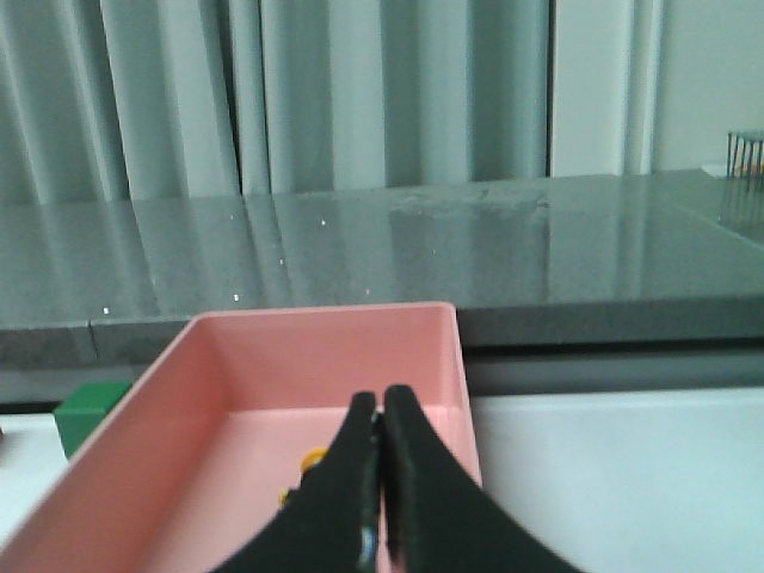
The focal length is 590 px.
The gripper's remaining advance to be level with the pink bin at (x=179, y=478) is 284 mm.
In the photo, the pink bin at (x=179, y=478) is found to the left of the gripper.
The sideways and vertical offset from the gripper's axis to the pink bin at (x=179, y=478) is 162 mm left and 246 mm down.
